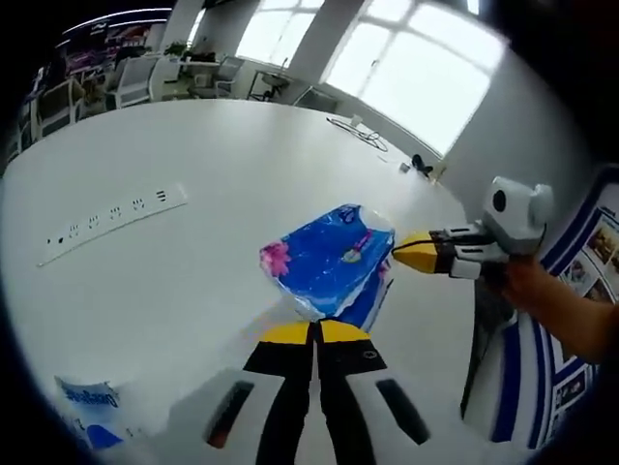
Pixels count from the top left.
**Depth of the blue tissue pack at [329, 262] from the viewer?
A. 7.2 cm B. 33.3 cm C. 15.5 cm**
C

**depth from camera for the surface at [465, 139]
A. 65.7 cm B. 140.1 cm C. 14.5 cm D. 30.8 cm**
B

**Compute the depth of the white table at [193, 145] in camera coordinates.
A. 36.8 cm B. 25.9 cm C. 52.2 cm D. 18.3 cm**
A

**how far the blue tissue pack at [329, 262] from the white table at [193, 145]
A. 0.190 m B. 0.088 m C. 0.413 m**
C

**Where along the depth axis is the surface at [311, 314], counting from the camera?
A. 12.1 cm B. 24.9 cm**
A

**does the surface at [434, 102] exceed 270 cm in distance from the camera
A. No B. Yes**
A

